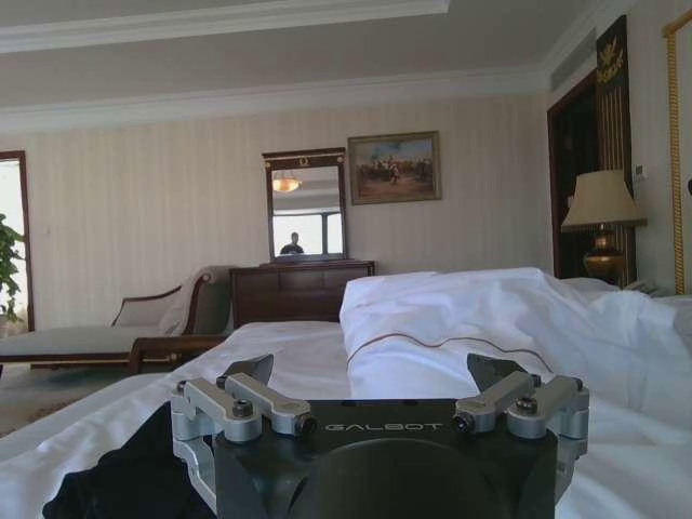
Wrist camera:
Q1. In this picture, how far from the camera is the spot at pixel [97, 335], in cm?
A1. about 336.6 centimetres

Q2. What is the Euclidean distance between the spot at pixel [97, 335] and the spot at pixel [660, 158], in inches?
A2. about 156.4 inches

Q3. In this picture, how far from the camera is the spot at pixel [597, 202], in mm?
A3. about 2325 millimetres

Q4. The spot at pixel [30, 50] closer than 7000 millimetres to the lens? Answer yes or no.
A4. yes

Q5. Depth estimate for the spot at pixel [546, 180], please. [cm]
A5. about 366.1 centimetres

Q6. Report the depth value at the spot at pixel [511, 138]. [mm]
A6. about 3679 millimetres

